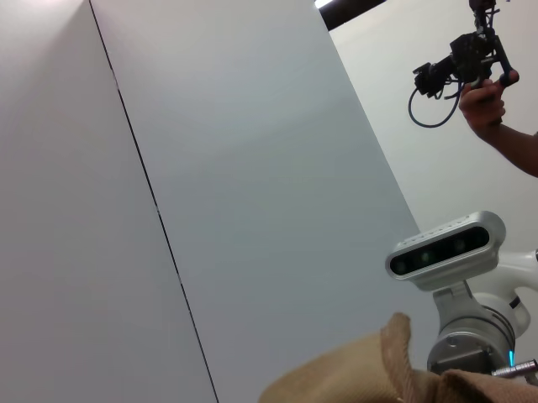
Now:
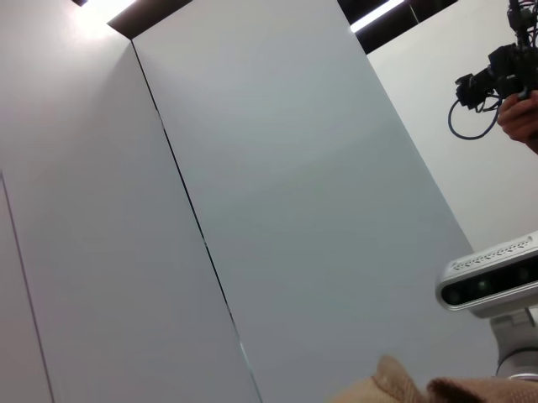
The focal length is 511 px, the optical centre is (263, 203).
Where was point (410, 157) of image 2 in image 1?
[364, 135]
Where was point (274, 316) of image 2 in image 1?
[222, 285]
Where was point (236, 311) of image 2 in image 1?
[184, 279]
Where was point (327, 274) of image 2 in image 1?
[276, 246]
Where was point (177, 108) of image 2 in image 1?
[134, 70]
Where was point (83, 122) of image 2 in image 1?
[31, 75]
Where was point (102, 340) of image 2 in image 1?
[41, 300]
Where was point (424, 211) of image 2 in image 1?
[373, 188]
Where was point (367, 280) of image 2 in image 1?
[315, 254]
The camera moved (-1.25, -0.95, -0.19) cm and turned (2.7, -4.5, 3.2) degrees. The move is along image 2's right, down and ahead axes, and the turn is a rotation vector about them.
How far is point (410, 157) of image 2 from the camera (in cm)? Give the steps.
Match in image 1: (364, 135)
Lens distortion: small
Corrected for the turn = (364, 135) rotated by (-2.7, 4.5, -3.2) degrees = (402, 152)
Parallax in x = 402 - 410 = -8 px, too small to triangulate
Depth ≈ 85.3 cm
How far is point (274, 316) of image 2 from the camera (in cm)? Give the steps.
Match in image 1: (222, 285)
Lens distortion: small
Corrected for the turn = (222, 285) rotated by (-2.7, 4.5, -3.2) degrees = (267, 311)
Parallax in x = 267 - 274 = -7 px, too small to triangulate
Depth ≈ 90.6 cm
